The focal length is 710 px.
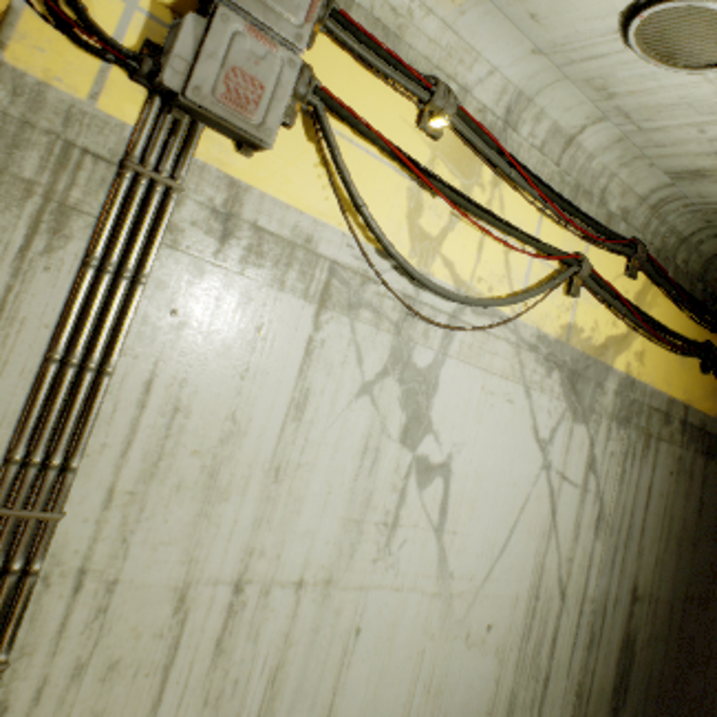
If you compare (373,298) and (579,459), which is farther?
(579,459)

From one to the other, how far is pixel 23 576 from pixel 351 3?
349 cm

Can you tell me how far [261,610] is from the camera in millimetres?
4340

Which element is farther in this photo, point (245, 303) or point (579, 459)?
point (579, 459)

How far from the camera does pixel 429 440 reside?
16.6 feet

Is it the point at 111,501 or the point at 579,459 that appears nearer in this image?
the point at 111,501

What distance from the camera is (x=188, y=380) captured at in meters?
3.85

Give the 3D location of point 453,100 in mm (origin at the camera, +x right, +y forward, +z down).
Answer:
(665, 4652, -1798)

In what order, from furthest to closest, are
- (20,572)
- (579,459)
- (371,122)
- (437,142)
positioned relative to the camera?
(579,459) > (437,142) > (371,122) > (20,572)

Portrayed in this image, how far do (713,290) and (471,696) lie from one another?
5.20 metres

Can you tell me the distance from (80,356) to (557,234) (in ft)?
12.8

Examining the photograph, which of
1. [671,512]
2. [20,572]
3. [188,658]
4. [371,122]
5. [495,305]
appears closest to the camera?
[20,572]

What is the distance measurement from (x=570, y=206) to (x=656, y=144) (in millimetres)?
917

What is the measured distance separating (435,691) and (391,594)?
957 mm

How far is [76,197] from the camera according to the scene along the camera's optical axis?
3.36m

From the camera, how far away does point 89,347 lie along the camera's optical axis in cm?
349

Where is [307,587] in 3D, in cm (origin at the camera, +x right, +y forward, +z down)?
(-27, 453, 133)

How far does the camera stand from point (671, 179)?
20.2ft

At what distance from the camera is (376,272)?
14.5 ft

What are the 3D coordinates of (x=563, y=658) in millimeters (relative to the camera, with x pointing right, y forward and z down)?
(1856, 6499, 2602)

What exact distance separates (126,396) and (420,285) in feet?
6.70

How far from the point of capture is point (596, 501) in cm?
662

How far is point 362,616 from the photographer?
4.86 m
